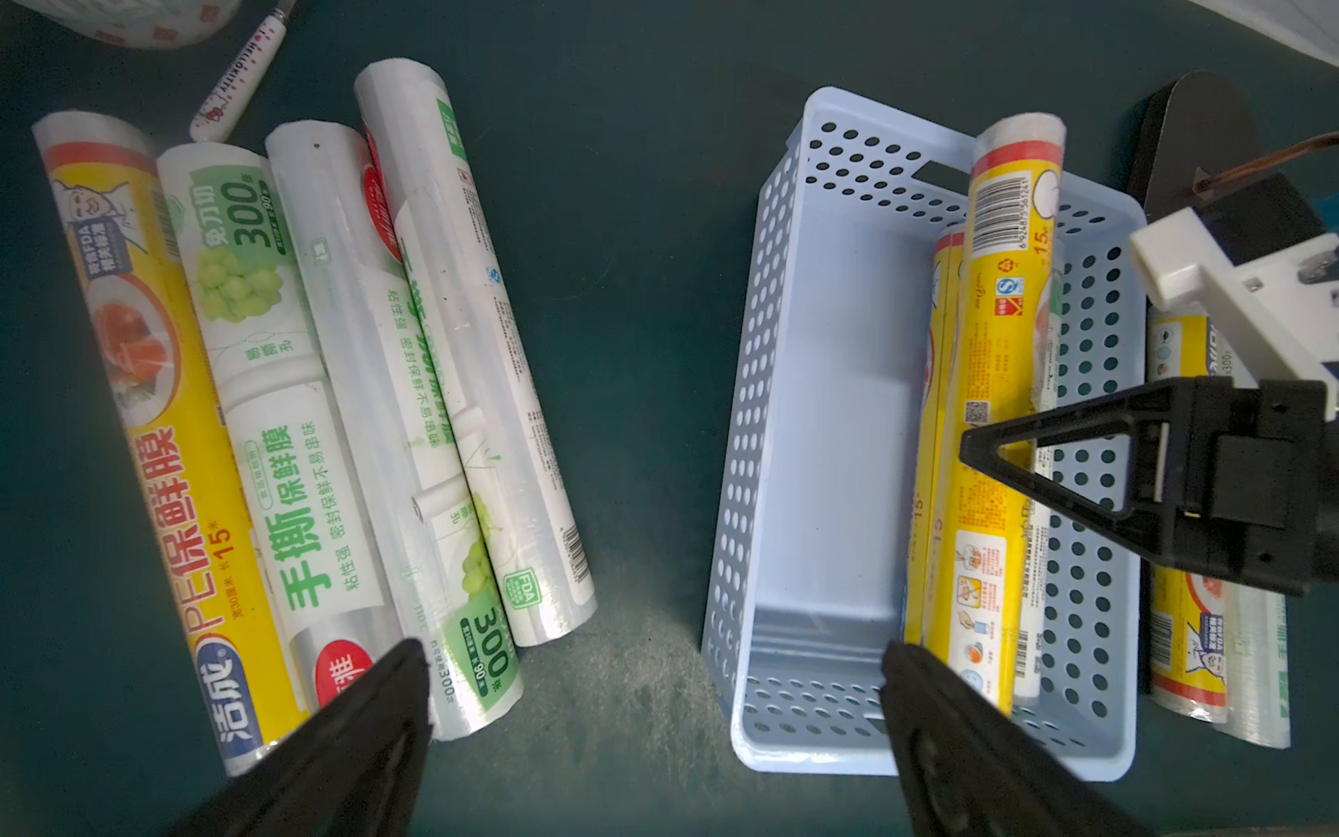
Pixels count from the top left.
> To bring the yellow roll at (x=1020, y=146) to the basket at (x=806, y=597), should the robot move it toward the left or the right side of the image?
left
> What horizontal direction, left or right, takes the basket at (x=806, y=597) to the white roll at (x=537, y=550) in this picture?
left
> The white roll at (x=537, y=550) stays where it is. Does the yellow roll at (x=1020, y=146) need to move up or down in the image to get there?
down
